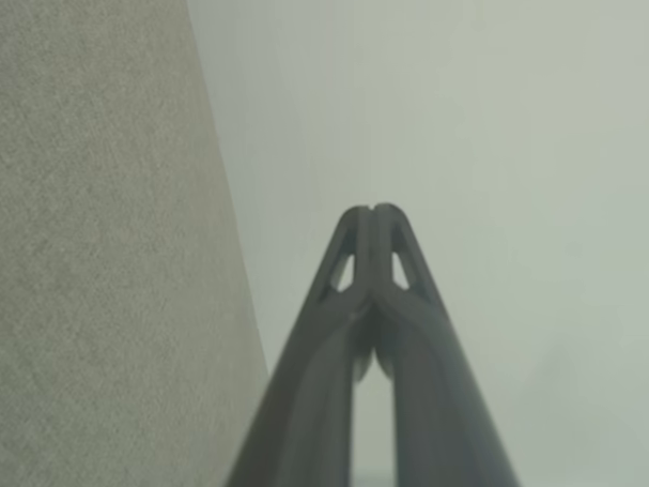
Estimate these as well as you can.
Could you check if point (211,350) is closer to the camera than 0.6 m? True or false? true
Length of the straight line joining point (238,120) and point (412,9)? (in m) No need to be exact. 0.25
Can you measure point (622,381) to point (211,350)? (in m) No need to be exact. 0.78
